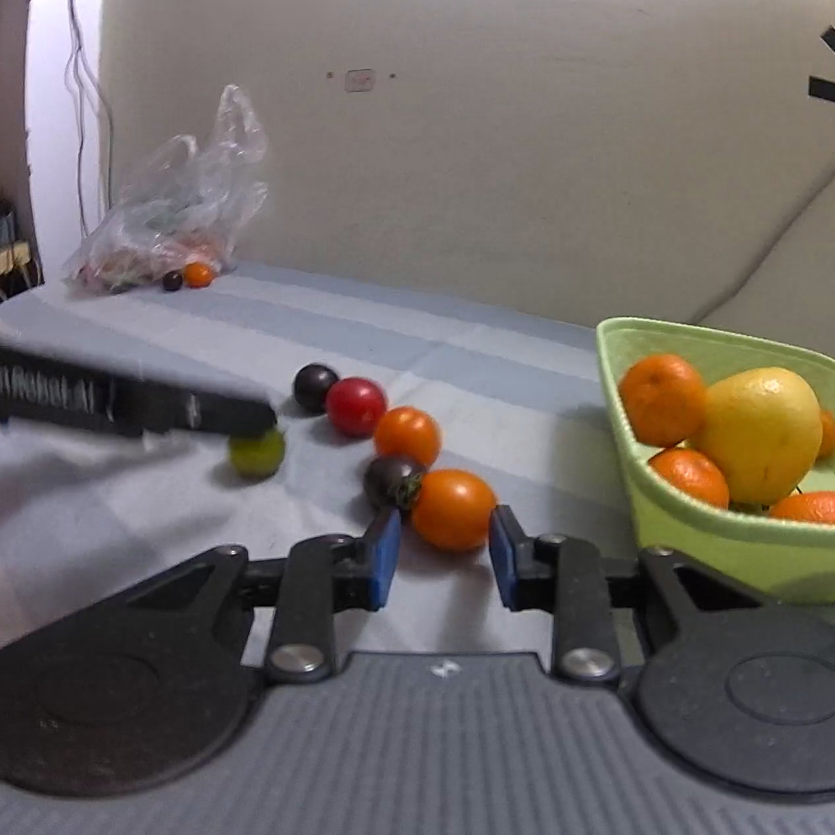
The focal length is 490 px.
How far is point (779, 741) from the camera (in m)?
0.035
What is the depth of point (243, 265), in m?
0.555
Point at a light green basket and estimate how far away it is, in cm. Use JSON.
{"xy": [800, 562], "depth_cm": 11.6}
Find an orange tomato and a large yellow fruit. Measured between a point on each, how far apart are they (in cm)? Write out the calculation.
Orange tomato: pixel (407, 431), depth: about 19.8 cm
Large yellow fruit: pixel (763, 431), depth: about 15.8 cm
Offset in the image plane: about 13.5 cm
Depth offset = 19.8 - 15.8 = 4.0 cm
Distance = sqrt(offset in the image plane^2 + depth offset^2) = sqrt(13.5^2 + 4.0^2) = 14.1 cm
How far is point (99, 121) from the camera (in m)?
0.588
